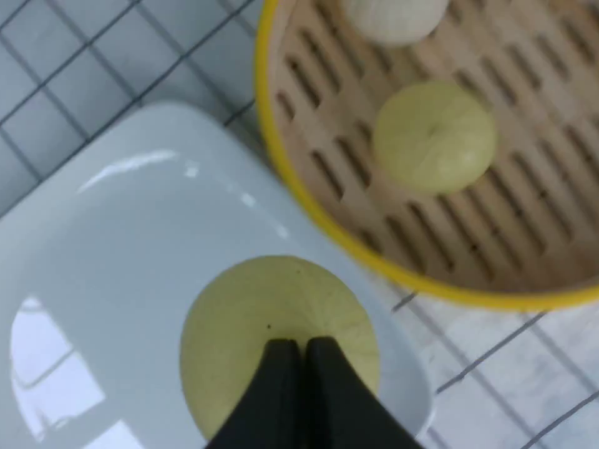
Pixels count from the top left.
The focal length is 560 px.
depth at pixel <168, 312> = 32.7 centimeters.
lens-to-white plate seen at <53, 262> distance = 34.0 centimeters.
depth reading for pixel <143, 33> = 36.1 centimeters.
depth at pixel <42, 194> = 33.3 centimeters.
